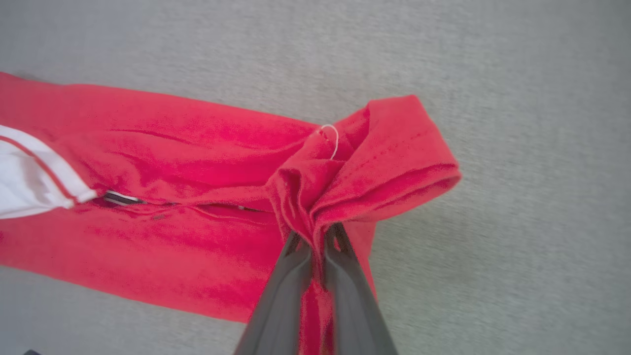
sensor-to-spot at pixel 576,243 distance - 14.0 cm.
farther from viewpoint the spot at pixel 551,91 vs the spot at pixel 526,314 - The spot at pixel 551,91.
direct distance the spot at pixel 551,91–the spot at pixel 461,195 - 9.7 cm.
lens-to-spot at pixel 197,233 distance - 15.9 cm.
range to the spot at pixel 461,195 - 15.0 cm.
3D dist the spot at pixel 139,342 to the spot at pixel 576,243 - 29.8 cm.
